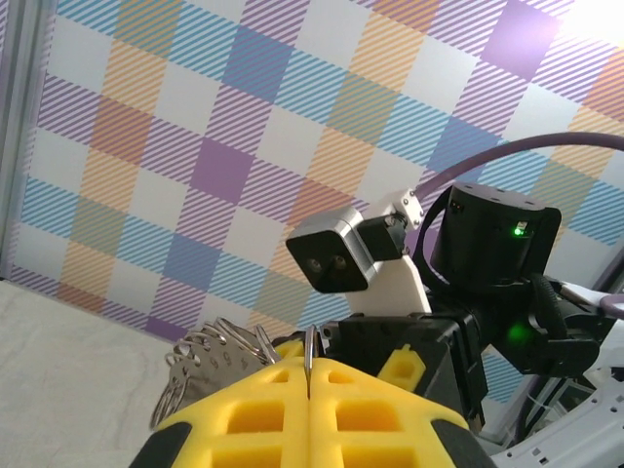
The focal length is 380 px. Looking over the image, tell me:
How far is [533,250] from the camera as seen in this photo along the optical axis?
0.797ft

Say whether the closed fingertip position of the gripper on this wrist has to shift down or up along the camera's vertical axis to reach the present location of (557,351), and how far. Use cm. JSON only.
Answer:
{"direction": "down", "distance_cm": 4.1}

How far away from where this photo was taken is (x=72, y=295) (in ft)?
2.342

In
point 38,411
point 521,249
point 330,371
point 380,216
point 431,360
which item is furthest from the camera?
point 38,411

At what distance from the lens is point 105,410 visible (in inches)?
19.12

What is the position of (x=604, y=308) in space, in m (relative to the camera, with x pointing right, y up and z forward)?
(0.225, -0.055, 0.286)

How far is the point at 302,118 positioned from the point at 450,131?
0.768 ft

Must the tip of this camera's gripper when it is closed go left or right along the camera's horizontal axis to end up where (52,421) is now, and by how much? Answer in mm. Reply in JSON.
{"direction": "left", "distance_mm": 301}

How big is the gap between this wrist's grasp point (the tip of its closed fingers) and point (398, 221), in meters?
0.121

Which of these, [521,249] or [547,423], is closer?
[521,249]

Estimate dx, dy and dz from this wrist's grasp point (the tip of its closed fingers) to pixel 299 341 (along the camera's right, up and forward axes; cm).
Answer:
(-0.5, -2.4, 12.1)

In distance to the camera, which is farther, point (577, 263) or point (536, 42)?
point (577, 263)

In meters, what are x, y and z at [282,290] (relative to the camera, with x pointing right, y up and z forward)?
(-0.044, -0.099, 0.691)

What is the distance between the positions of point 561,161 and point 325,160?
377mm

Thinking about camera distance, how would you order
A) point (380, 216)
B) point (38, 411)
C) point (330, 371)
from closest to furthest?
point (330, 371), point (380, 216), point (38, 411)

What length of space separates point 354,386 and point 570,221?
2.324 ft

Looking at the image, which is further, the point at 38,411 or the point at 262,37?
the point at 262,37

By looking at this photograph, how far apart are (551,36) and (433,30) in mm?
172

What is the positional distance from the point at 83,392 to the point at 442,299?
1.589 ft

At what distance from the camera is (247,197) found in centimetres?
64.6

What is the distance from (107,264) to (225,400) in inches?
28.04

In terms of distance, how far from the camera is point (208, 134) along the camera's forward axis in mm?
618

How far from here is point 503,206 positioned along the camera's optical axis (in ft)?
0.723

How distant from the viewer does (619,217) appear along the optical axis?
0.628 m

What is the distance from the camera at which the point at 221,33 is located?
1.875ft

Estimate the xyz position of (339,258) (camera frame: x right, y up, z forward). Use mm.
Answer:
(17, -12, 201)

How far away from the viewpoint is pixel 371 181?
0.629 m
